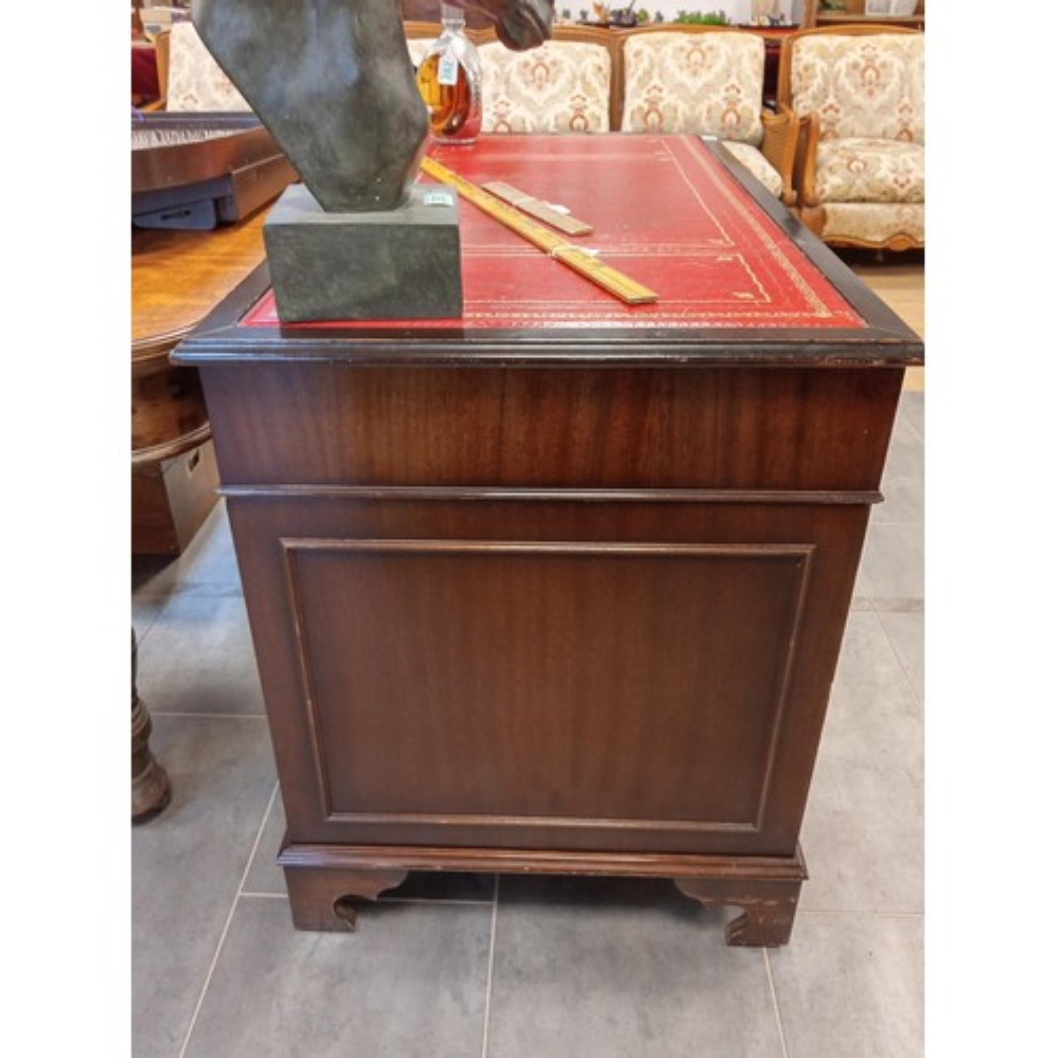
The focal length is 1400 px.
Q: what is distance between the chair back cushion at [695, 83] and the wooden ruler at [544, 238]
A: Looks like 273.3 centimeters.
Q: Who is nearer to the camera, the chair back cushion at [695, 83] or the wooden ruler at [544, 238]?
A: It's the wooden ruler.
